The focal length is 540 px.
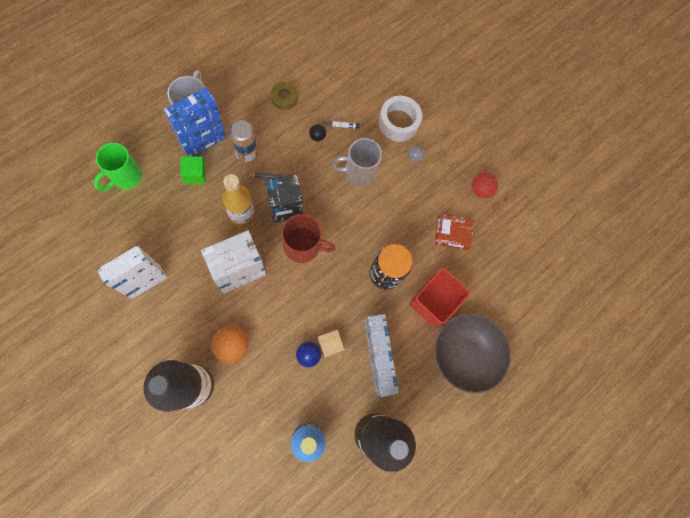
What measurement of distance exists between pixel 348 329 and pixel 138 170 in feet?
2.04

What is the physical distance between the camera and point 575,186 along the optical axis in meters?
1.38

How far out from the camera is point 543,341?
1.28 m

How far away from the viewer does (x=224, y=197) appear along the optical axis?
1139 millimetres

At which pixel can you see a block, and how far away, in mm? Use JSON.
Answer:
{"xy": [192, 169], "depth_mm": 1259}

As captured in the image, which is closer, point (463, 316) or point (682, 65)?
point (463, 316)

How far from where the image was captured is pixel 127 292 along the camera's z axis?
45.97 inches

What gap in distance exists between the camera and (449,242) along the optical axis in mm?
1292

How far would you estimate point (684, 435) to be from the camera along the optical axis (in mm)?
1259

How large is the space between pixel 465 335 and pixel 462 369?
7.9 cm

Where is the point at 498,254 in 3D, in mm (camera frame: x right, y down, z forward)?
(379, -11, 1324)

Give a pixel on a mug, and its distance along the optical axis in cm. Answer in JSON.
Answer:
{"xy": [113, 161], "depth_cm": 126.6}

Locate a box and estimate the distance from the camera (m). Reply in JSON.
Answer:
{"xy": [285, 197], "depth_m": 1.191}

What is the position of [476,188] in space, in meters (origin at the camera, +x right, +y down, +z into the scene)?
(0.325, -0.174, 1.313)

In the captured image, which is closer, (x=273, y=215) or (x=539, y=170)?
(x=273, y=215)

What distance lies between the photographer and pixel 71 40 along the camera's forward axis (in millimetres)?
1365

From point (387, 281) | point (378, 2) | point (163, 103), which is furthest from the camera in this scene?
point (378, 2)

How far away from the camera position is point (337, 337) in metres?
1.20

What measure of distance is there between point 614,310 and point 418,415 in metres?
0.55

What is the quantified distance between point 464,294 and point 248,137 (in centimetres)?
61.0

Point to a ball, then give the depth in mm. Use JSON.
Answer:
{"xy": [309, 353], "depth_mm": 1176}
